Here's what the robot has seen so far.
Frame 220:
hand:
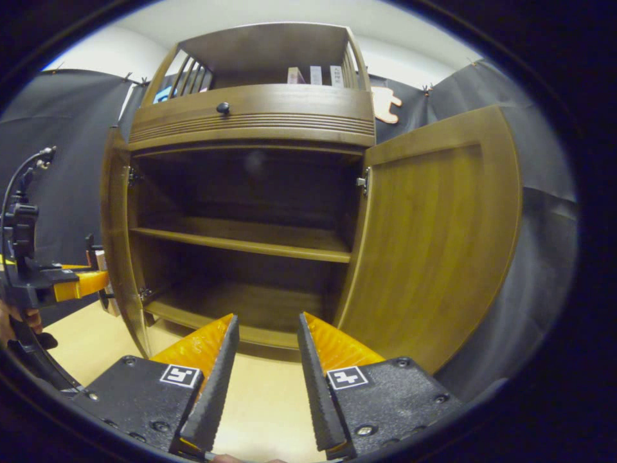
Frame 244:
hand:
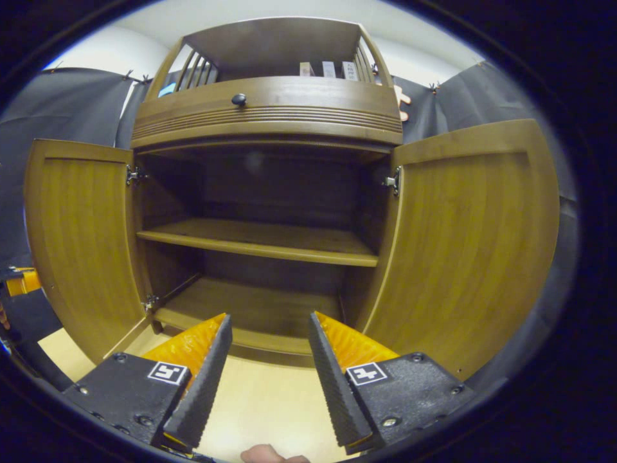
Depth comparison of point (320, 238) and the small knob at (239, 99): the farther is point (320, 238).
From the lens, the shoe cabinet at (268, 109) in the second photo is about 29.1 centimetres away.
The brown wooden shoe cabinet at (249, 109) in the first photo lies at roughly 31.8 centimetres from the camera.
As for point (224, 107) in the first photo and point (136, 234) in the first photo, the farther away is point (136, 234) in the first photo.
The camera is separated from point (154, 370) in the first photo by 4.8 centimetres.
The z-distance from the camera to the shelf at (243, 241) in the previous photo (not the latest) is 39.5 centimetres.
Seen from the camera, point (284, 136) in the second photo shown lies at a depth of 30.7 centimetres.
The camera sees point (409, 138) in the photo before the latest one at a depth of 20.7 centimetres.
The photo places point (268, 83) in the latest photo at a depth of 28.3 centimetres.
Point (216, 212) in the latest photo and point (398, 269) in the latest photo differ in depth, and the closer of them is point (398, 269) in the latest photo.
